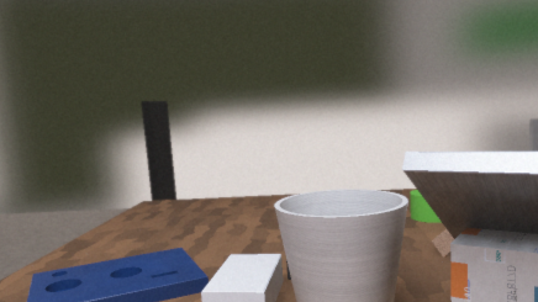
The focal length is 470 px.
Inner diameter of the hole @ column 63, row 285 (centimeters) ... 2.6 centimetres
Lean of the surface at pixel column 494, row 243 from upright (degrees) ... 88 deg
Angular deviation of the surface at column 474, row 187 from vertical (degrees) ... 57 deg
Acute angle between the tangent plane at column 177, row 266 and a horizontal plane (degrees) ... 2 deg
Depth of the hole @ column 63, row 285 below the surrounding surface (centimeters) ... 0.8 centimetres
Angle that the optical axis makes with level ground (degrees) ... 5 deg
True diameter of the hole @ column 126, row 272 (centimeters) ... 2.5 centimetres
